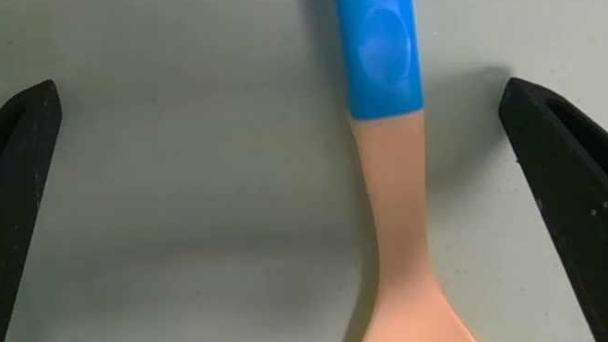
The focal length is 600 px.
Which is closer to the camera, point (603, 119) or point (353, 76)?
point (353, 76)

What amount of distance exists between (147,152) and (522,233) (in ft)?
0.287

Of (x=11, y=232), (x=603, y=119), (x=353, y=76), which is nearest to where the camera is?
(x=11, y=232)

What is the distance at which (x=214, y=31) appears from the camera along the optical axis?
0.124m

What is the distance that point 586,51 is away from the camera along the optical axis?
0.134 meters

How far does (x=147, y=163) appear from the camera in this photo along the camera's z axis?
0.131 metres

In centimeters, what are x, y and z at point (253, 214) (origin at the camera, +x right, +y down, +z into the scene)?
(-1.2, 1.0, 13.6)

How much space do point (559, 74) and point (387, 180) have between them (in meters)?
0.045

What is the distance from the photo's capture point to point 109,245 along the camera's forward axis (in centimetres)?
13.5

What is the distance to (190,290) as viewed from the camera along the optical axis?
140mm

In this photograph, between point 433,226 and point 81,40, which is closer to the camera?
point 81,40

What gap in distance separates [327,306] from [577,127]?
0.068 m

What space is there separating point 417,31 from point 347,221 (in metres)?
0.045

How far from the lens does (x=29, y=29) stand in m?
0.119

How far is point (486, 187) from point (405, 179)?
0.96 inches

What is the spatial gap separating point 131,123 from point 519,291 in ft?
0.321

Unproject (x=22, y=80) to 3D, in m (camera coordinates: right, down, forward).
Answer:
(-0.061, -0.020, 0.122)

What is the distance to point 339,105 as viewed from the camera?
0.431 feet

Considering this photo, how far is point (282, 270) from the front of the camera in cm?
14.1

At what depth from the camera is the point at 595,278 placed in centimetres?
9.9

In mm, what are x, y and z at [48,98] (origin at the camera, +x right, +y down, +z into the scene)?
(-51, -14, 112)

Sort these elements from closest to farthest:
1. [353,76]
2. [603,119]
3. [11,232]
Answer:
[11,232] < [353,76] < [603,119]
